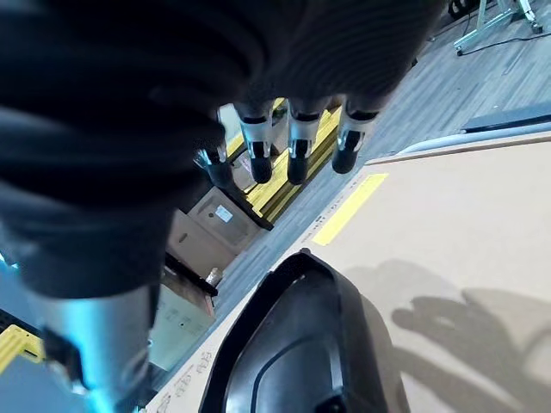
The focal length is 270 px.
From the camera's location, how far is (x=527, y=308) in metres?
0.13

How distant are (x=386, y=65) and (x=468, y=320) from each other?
0.473ft

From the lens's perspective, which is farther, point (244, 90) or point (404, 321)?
point (404, 321)

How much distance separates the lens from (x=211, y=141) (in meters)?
0.07

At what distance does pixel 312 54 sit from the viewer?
0.07 metres

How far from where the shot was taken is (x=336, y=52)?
6.9 cm

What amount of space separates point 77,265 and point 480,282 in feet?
0.64

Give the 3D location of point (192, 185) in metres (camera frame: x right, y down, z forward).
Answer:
(-0.018, -0.009, 0.069)

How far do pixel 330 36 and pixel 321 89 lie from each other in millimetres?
20

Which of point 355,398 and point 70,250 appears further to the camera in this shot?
point 355,398

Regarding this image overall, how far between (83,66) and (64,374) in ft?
0.28

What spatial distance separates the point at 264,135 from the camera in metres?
0.16

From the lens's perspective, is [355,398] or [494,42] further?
[494,42]

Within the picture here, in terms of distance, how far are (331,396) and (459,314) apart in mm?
85

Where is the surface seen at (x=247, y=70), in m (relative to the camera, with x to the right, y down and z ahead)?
(-0.004, -0.034, 0.061)

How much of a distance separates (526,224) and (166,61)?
0.21m

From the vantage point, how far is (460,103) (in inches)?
44.51

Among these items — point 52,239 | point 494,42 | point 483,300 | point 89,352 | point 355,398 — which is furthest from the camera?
point 494,42

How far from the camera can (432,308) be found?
0.542 feet

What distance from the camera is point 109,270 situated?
6.9 centimetres

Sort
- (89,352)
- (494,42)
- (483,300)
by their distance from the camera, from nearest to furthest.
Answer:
1. (89,352)
2. (483,300)
3. (494,42)

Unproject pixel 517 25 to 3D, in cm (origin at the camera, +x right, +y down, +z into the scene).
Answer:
(120.1, -92.8, 123.7)

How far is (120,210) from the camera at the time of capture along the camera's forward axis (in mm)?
55
